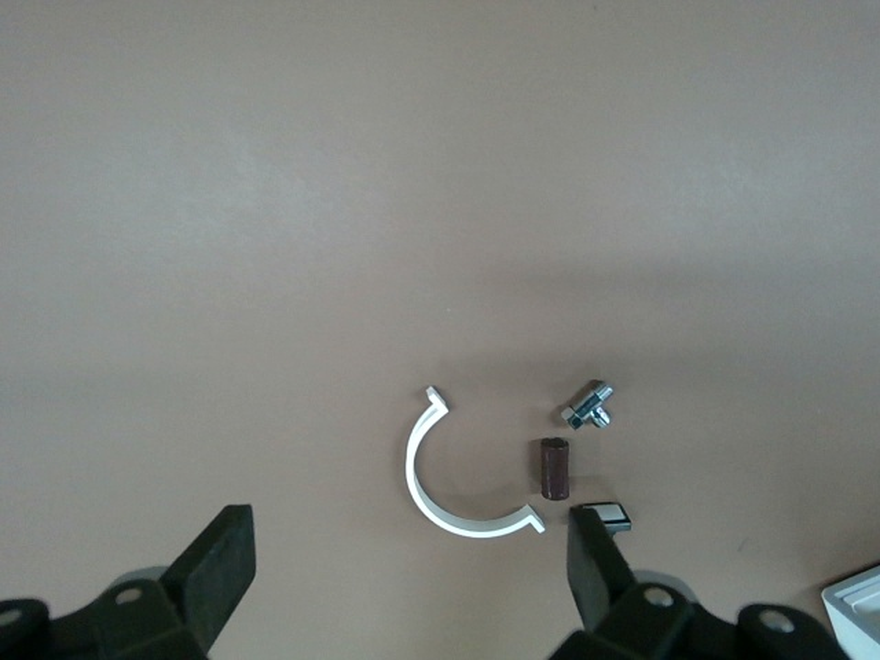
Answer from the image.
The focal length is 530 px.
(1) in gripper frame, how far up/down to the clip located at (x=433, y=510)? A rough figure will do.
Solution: down 16 cm
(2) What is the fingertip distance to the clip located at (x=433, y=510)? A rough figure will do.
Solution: about 43 cm
